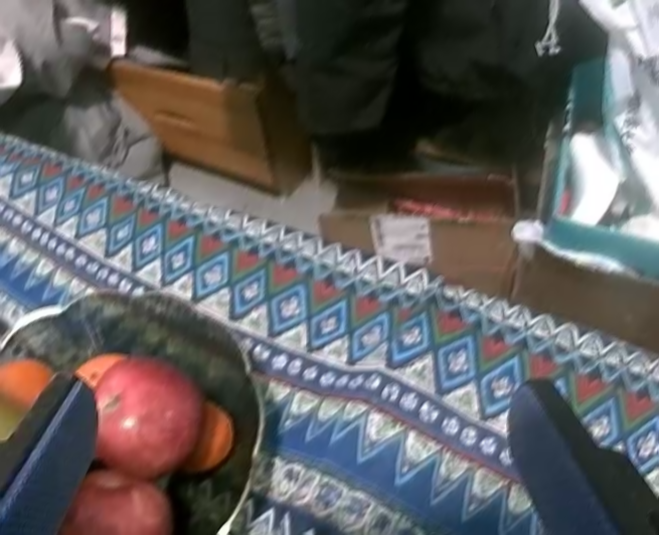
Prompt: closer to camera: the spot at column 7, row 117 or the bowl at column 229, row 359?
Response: The bowl at column 229, row 359.

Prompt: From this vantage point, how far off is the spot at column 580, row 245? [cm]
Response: Around 52.4 centimeters.

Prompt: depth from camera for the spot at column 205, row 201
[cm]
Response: Around 109.8 centimeters.

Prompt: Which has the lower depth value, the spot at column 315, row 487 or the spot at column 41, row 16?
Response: The spot at column 315, row 487.

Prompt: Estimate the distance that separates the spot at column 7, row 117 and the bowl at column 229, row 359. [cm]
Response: Around 69.3 centimeters.

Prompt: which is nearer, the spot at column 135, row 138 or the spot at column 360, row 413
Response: The spot at column 360, row 413.

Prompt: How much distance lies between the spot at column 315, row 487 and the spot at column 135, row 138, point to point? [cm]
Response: Around 85.9 centimeters.

